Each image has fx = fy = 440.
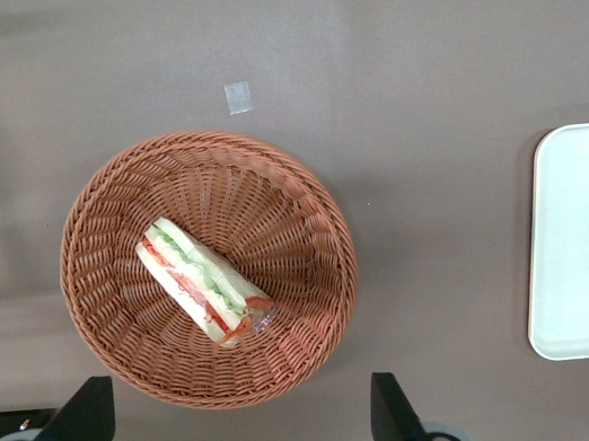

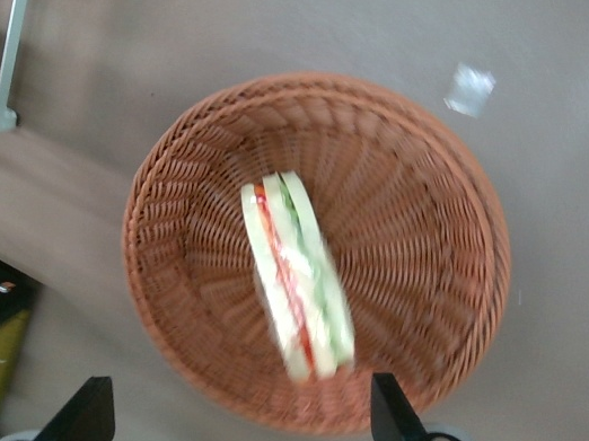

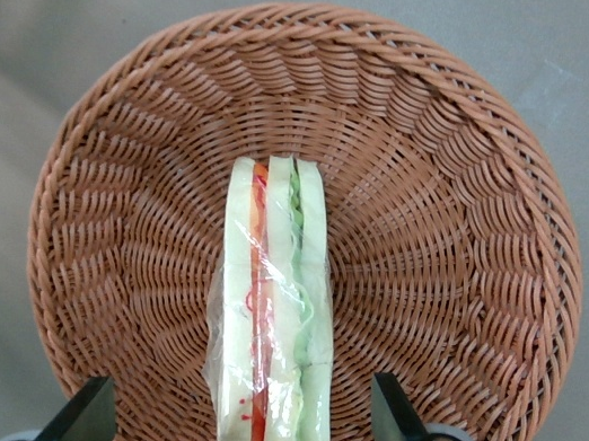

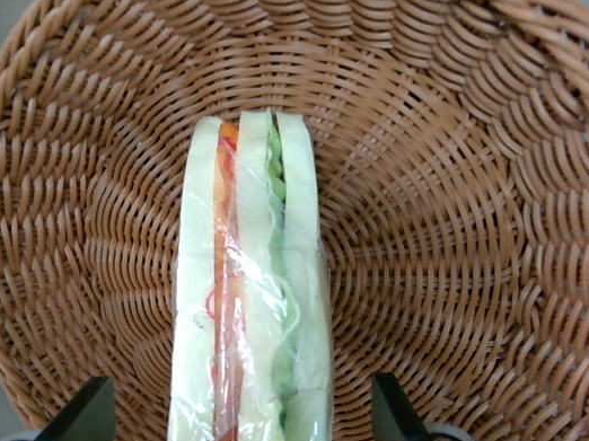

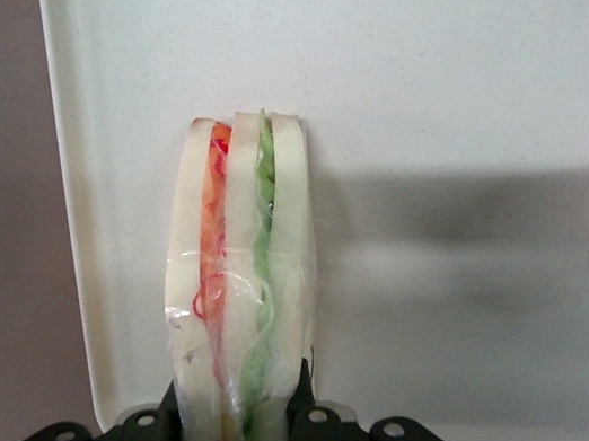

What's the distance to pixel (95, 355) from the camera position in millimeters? ~225 mm
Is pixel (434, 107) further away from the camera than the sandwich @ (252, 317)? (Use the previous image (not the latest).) yes
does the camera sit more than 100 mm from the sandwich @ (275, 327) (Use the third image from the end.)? yes
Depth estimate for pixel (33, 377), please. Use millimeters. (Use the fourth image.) ~212 mm
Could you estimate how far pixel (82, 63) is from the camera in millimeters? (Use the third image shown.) ~275 mm
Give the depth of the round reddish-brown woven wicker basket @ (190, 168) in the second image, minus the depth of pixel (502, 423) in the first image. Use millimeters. -200 mm
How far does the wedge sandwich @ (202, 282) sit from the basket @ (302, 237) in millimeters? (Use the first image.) ~130 mm
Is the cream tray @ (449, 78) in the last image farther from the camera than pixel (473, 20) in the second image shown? no
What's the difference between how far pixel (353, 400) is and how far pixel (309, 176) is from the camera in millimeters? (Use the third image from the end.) ~64 mm
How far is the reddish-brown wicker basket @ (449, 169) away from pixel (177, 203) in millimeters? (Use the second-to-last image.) ~129 mm
